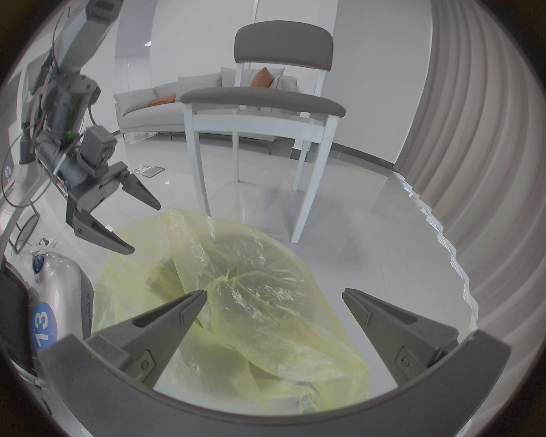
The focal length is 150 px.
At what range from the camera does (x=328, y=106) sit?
23.8 centimetres

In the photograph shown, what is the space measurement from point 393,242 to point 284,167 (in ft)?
2.71

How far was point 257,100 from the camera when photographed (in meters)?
0.25

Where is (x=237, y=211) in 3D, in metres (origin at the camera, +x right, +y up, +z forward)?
(-0.156, 0.033, 0.637)

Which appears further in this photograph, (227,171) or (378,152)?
(378,152)

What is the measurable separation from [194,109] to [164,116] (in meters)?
1.55

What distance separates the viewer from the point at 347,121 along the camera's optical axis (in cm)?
137.2

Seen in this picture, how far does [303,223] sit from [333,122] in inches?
11.99

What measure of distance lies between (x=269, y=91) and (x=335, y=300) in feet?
1.81

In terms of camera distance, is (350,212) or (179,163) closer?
(350,212)

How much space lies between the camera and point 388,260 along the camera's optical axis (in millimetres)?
509

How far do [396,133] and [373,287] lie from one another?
1844 millimetres

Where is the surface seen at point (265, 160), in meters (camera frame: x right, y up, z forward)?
(-0.061, 0.458, 1.104)

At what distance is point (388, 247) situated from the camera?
22.27 inches

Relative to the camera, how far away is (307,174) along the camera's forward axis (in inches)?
39.26

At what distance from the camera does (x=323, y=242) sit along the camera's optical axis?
1.820 feet

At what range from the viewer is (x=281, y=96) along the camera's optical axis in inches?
9.28

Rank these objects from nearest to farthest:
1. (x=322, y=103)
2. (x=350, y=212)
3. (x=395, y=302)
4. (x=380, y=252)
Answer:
(x=322, y=103) < (x=395, y=302) < (x=380, y=252) < (x=350, y=212)

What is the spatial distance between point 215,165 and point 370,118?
1.71 meters

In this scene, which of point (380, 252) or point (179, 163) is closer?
point (380, 252)

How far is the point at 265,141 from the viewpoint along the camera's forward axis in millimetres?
1118

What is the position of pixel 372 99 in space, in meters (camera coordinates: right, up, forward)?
(1.087, 1.297, 1.133)

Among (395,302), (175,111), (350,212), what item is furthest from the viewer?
(175,111)
